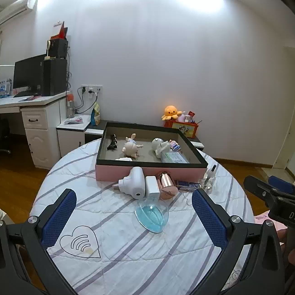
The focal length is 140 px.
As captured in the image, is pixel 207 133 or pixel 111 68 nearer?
pixel 111 68

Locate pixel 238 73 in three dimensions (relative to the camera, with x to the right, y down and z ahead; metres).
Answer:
(1.195, -0.932, 1.338)

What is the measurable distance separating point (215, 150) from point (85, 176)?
1.919 m

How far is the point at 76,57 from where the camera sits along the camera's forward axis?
114.6cm

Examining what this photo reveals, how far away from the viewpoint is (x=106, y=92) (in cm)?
138.5

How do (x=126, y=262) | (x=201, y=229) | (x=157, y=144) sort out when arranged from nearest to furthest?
(x=126, y=262) < (x=201, y=229) < (x=157, y=144)

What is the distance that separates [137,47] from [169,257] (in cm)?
157.6

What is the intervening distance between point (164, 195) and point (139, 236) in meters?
0.110

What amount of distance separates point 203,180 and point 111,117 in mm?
1367

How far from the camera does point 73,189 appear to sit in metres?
0.261

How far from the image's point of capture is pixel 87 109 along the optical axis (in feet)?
4.725

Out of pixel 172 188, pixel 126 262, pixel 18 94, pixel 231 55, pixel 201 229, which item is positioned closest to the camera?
pixel 126 262

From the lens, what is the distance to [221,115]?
160.6 centimetres

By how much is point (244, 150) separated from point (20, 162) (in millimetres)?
3177

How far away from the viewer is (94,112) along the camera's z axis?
129.3 cm

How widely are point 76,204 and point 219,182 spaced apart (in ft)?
1.266

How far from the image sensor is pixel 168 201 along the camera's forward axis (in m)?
0.291

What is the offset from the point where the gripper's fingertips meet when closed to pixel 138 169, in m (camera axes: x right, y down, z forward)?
(-0.004, 0.011, 0.165)

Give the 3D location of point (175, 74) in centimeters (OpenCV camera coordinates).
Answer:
(32.4, -78.2, 135.2)

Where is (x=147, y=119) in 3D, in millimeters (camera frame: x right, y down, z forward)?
(4, -319, 1576)

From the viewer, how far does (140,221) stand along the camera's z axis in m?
0.231

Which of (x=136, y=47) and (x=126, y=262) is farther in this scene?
(x=136, y=47)

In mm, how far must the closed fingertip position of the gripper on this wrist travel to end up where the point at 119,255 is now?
137

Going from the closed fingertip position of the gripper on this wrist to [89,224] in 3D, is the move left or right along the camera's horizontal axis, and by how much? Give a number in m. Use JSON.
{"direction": "left", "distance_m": 0.083}

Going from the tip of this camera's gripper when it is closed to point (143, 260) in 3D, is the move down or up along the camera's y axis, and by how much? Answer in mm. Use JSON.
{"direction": "down", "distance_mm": 138}

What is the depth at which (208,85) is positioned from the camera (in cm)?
142.1

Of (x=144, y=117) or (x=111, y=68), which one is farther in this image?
(x=144, y=117)
